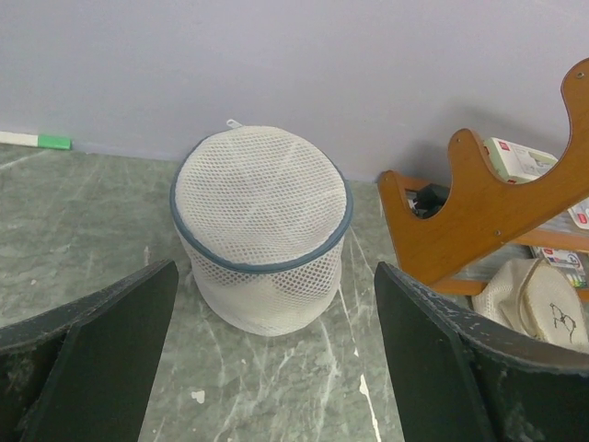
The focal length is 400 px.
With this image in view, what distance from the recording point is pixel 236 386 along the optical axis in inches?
14.70

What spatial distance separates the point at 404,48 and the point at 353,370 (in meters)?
0.354

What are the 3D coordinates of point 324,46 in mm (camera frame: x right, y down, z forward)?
(31, -179, 407)

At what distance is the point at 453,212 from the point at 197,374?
0.330 meters

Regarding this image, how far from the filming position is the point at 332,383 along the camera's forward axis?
0.414m

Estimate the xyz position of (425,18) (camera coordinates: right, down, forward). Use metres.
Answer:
(0.133, -0.205, 0.402)

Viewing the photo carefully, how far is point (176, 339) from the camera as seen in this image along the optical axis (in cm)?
37.3

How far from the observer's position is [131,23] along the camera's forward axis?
1.134 feet

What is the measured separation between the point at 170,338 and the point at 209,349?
3.8cm

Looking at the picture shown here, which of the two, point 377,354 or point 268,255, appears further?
point 377,354

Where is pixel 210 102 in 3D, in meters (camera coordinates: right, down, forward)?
(-0.093, -0.130, 0.436)

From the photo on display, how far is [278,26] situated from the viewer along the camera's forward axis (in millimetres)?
377

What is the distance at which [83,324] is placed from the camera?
8.5 centimetres

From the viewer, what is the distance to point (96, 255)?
15.12 inches

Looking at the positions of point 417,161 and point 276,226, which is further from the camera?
point 417,161

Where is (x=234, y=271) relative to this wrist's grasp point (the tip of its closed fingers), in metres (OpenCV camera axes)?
(-0.039, 0.021, 0.160)

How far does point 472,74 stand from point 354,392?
396 mm

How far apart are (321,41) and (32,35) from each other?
26.1 centimetres

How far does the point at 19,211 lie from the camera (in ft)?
1.233

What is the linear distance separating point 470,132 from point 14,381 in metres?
0.482

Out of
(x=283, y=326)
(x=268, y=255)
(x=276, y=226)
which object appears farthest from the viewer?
(x=283, y=326)

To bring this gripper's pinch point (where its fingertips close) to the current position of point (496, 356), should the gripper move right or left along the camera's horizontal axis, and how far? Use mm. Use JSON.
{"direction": "right", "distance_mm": 41}

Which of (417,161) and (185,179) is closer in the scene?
(185,179)

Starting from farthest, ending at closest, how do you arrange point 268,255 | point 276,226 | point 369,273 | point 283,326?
1. point 369,273
2. point 283,326
3. point 276,226
4. point 268,255

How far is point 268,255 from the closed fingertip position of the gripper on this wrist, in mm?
164

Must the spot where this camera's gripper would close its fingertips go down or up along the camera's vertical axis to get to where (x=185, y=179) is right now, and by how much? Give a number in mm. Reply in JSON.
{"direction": "up", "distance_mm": 55}

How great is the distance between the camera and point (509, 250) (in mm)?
651
